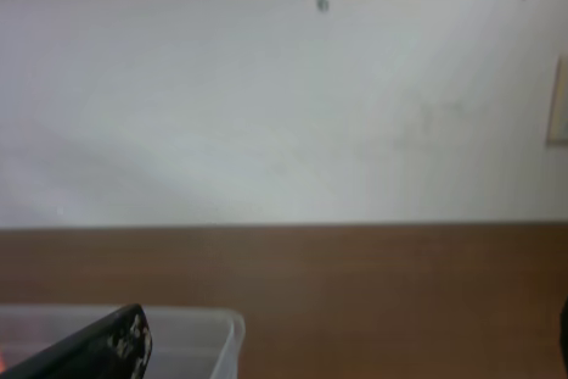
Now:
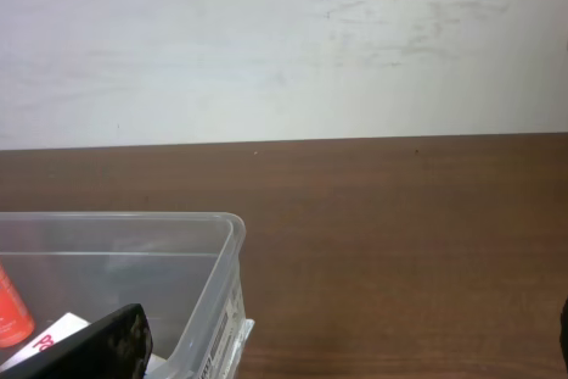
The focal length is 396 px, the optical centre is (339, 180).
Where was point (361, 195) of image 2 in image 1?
[355, 283]
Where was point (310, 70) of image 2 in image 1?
[308, 159]
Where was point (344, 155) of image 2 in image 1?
[339, 240]
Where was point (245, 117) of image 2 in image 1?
[244, 201]
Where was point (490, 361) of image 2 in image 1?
out of view
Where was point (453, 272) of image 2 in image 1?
[443, 368]
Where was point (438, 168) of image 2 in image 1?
[429, 256]
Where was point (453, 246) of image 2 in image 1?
[443, 340]
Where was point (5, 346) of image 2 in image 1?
out of view
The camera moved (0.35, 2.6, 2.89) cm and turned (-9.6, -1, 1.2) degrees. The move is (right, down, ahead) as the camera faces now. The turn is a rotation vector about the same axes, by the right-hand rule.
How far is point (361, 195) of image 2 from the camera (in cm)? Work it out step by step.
In image 1: (355, 283)
Lens distortion: small
With the camera's turn undone = (355, 283) rotated by (9.6, 1, -1.2) degrees = (363, 214)
Disparity in y = 214 - 195 = 19 px
Pixels from centre = 214 - 180 = 34 px
Depth = (focal length * move down - pixels from centre * move ahead) / disparity = (396 * 2.6 - 34 * 2.89) / 19 = (1029.6 - 98.26) / 19 = 931.34 / 19 = 49.0 cm
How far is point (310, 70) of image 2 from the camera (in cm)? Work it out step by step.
In image 1: (308, 159)
Lens distortion: small
With the camera's turn undone = (308, 159) rotated by (9.6, 1, -1.2) degrees = (313, 92)
Disparity in y = 92 - 70 = 22 px
Pixels from centre = 92 - 180 = -88 px
Depth = (focal length * move down - pixels from centre * move ahead) / disparity = (396 * 2.6 - (-88) * 2.89) / 22 = (1029.6 - (-254.32)) / 22 = 1283.92 / 22 = 58.4 cm
